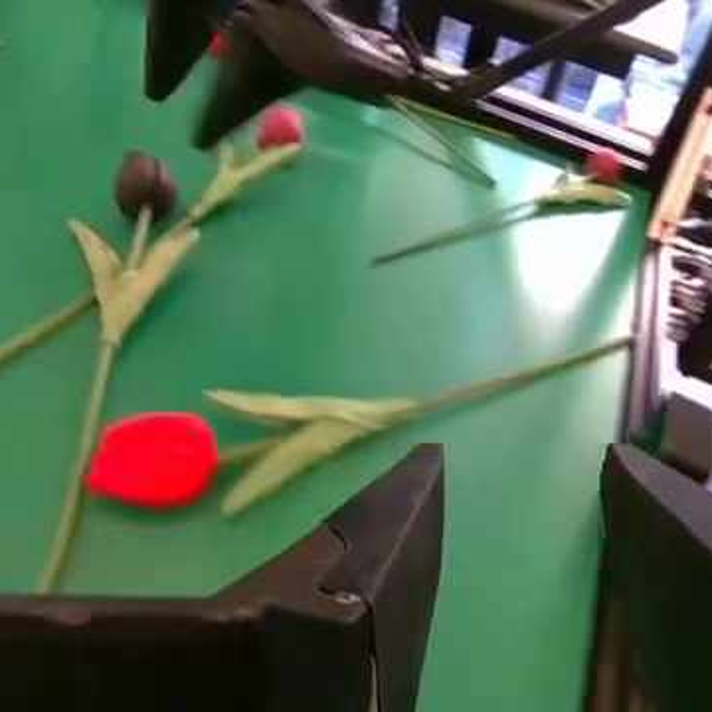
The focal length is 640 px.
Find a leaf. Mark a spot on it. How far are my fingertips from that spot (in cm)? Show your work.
Where the fingertips would meet: at (504, 474), depth: about 11.0 cm
Leaf: at (269, 408), depth: about 28.5 cm
Forward = object depth - fingertip depth = 28.5 - 11.0 = 17.5 cm
Right of the fingertips: about -8.8 cm
Down from the fingertips: about 0.1 cm
Total distance = sqrt(forward^2 + right^2 + down^2) = sqrt(17.5^2 + (-8.8)^2 + 0.1^2) = 19.6 cm
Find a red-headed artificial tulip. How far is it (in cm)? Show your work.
Pixel: (155, 461)
Opposite edges: (151, 414), (151, 507)
Apparent span = 507 - 414 = 93 px
Actual span: about 3.7 cm
Distance = focal length * actual span / apparent span = 640 * 3.7 / 93 = 25.5 cm
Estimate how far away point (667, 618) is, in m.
0.072
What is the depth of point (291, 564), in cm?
6.4
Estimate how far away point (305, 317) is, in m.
0.359
